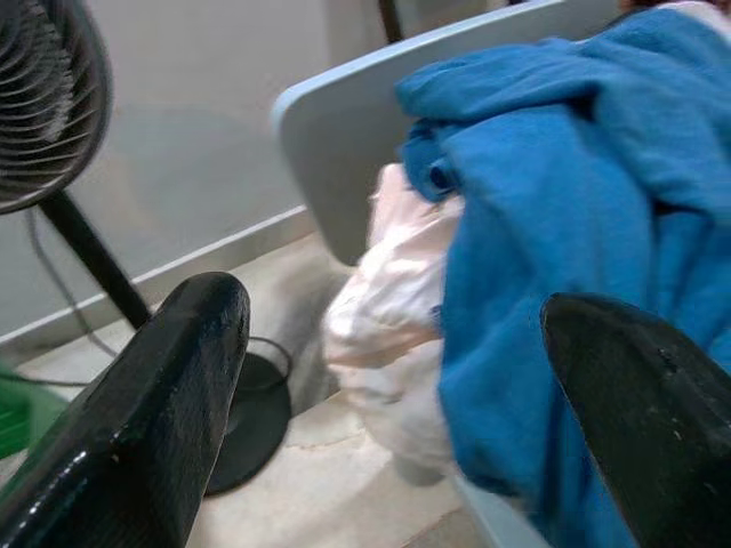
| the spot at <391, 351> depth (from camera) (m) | 0.248 |
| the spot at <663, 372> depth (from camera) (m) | 0.065 |
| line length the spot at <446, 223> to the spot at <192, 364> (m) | 0.177 |
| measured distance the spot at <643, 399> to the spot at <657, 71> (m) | 0.214 |
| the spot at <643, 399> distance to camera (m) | 0.069 |
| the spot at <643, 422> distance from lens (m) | 0.069 |
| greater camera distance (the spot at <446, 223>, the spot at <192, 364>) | spot at <446, 223> |
